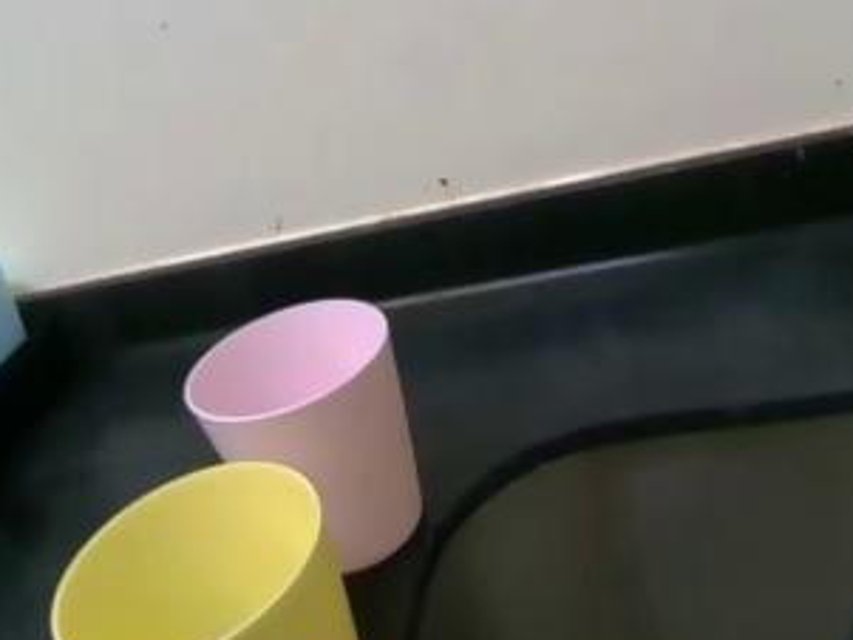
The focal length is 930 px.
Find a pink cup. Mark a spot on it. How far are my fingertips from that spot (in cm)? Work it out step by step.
Where the fingertips would meet: at (395, 618), depth ≈ 9.7 cm
Pink cup: at (324, 426), depth ≈ 31.1 cm
Forward = object depth - fingertip depth = 31.1 - 9.7 = 21.4 cm
Right of the fingertips ≈ -2.3 cm
Down from the fingertips ≈ 1.1 cm
Total distance = sqrt(forward^2 + right^2 + down^2) = sqrt(21.4^2 + (-2.3)^2 + 1.1^2) = 21.6 cm
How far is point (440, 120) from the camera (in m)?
0.49
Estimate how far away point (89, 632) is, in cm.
24.9
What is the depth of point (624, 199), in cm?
47.9
